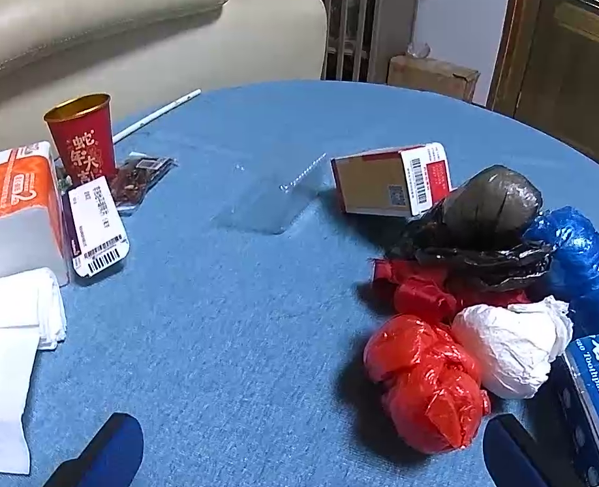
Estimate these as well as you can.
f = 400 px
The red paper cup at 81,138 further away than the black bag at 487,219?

Yes.

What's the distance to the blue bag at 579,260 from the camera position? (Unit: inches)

Somewhere near 7.8 in.

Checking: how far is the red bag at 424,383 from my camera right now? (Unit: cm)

It's roughly 15.4 cm from the lens.

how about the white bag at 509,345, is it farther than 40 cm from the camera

No.

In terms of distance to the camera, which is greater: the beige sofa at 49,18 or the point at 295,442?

It's the beige sofa at 49,18.

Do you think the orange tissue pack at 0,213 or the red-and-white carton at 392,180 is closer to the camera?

That's the orange tissue pack.

